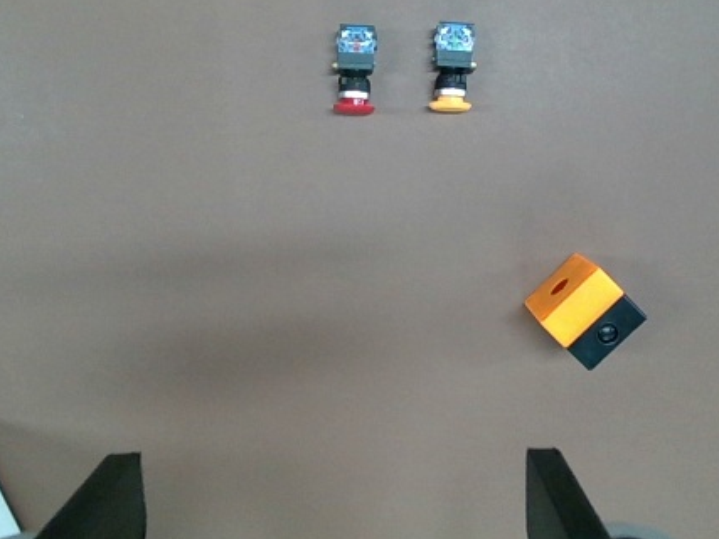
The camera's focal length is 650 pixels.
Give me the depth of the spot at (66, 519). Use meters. About 0.124 meters.
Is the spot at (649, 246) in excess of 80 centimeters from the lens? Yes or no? no
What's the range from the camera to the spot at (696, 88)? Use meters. Approximately 0.597 meters.
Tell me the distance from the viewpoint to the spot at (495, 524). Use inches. Its depth is about 27.7 inches.
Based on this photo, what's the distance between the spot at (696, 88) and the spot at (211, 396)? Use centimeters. Looks like 56.5 centimeters.
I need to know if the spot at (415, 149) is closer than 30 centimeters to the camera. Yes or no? no
